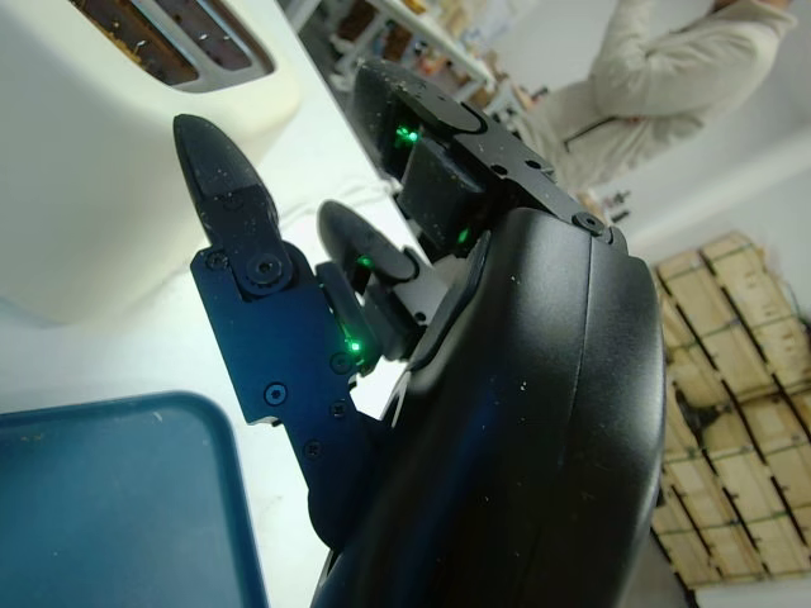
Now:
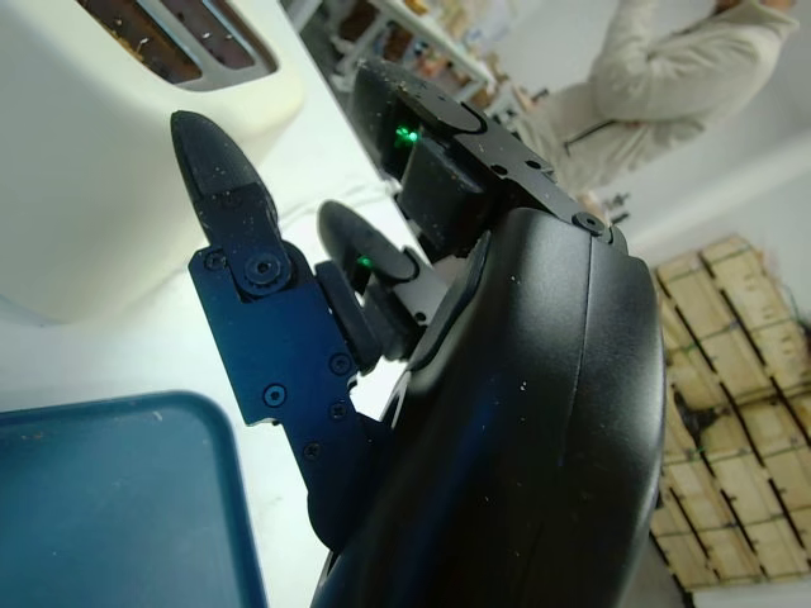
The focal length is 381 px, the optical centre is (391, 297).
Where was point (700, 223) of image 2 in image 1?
[700, 221]
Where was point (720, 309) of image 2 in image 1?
[721, 307]
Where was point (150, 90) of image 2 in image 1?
[148, 92]
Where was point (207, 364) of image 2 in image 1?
[206, 364]
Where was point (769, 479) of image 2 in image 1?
[771, 476]
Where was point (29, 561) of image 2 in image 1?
[31, 562]
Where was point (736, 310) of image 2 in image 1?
[737, 308]
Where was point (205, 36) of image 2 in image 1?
[202, 37]
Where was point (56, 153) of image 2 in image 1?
[54, 156]
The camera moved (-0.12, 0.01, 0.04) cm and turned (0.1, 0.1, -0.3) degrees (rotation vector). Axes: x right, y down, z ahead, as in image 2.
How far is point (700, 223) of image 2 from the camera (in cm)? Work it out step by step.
Same point in image 1: (700, 221)
Lens distortion: small
Without the rotation = (700, 221) rotated by (-0.1, -0.1, 0.3) degrees = (699, 223)
Shift in x = 699 - 700 = -1 px, too small to triangulate
Estimated depth ~ 272.1 cm
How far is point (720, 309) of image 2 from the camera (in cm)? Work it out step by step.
Same point in image 1: (721, 307)
Lens distortion: small
Without the rotation = (721, 307) rotated by (-0.1, -0.1, 0.3) degrees = (720, 309)
Shift in x = 720 - 720 = 0 px, too small to triangulate
Estimated depth ~ 254.5 cm
